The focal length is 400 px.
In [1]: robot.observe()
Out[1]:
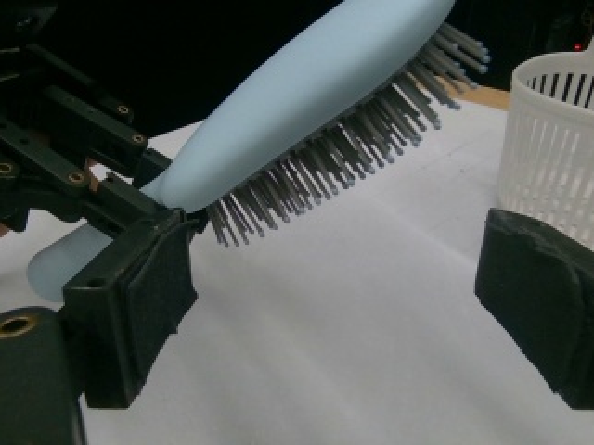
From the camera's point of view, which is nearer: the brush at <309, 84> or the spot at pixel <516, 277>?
spot at pixel <516, 277>

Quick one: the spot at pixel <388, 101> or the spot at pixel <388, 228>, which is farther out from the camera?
spot at pixel <388, 228>

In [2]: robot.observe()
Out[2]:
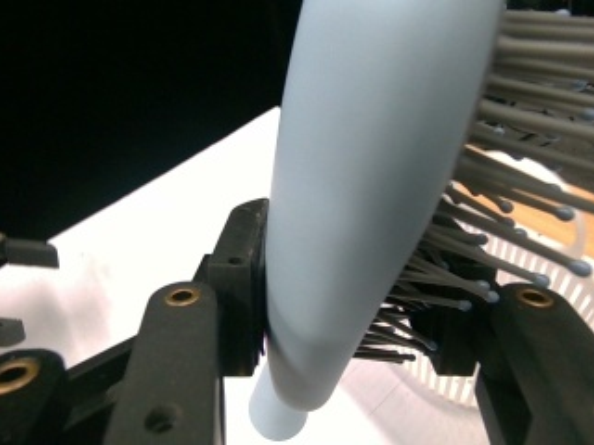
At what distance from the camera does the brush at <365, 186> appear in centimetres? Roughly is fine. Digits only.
5

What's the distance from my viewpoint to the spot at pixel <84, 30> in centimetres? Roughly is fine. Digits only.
89

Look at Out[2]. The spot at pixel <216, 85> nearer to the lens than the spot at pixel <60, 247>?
Nope

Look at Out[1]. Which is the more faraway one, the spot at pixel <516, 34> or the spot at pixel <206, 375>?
spot at pixel <516, 34>

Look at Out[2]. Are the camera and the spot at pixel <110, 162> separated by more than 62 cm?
Yep

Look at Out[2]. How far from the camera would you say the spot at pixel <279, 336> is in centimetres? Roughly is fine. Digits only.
8

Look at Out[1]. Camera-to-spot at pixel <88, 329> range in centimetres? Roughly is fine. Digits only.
7

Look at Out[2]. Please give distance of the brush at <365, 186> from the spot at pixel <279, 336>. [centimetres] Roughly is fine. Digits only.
4

